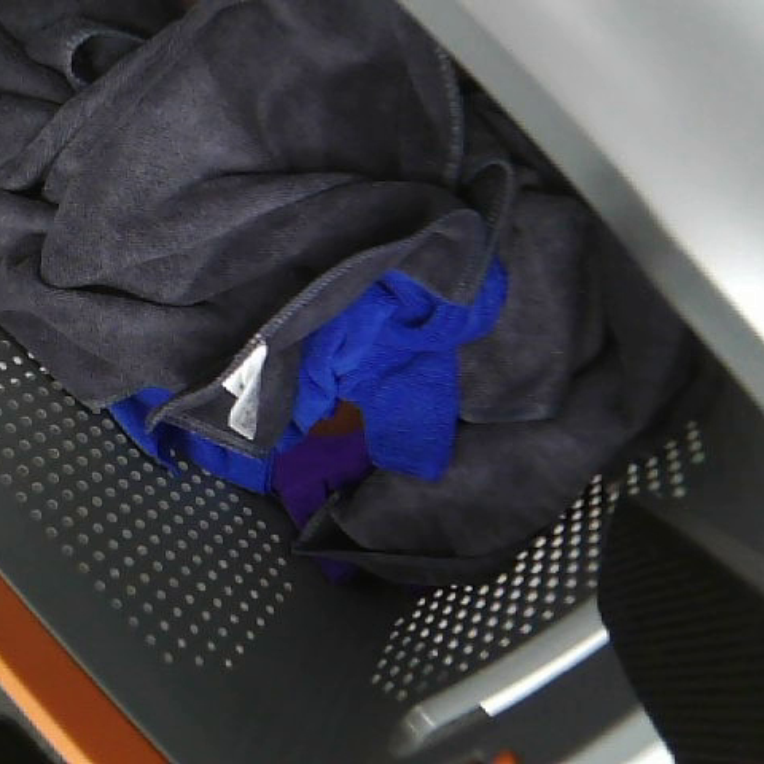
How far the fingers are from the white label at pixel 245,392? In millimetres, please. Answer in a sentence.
From the end effector fingertips to the white label at pixel 245,392 it is 189 millimetres.
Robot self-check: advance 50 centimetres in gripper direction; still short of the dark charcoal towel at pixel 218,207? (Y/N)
N
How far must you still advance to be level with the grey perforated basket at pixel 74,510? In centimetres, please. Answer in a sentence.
Along the gripper's pointing direction, the grey perforated basket at pixel 74,510 lies ahead of the fingertips by 20.7 centimetres.
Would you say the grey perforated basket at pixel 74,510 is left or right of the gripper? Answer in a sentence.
Measured against the claw, the grey perforated basket at pixel 74,510 lies left.
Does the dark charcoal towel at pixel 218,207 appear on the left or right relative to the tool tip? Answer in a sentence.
Aligning the TCP with the dark charcoal towel at pixel 218,207 requires a shift to the left.
